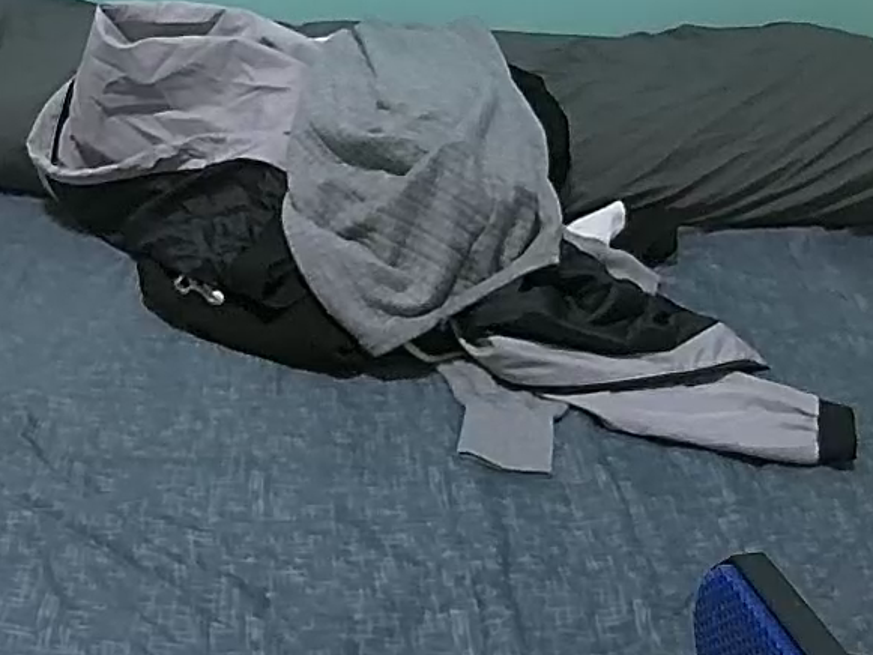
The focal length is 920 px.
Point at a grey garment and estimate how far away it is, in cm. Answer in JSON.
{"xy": [422, 199], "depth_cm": 73.3}
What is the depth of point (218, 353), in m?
0.808
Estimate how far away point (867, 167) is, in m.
1.044
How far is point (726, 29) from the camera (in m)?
1.166
